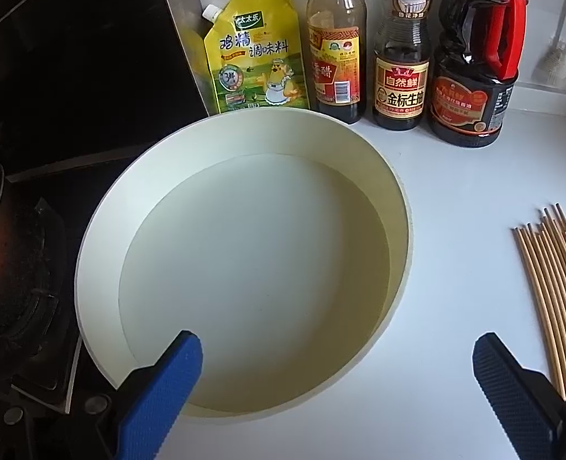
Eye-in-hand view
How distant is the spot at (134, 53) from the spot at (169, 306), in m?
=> 0.290m
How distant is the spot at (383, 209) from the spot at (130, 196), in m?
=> 0.253m
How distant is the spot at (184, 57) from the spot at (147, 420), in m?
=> 0.375m
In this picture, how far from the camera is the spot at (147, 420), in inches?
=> 2.9in
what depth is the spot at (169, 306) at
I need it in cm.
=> 28.8cm
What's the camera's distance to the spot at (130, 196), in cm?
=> 33.1cm
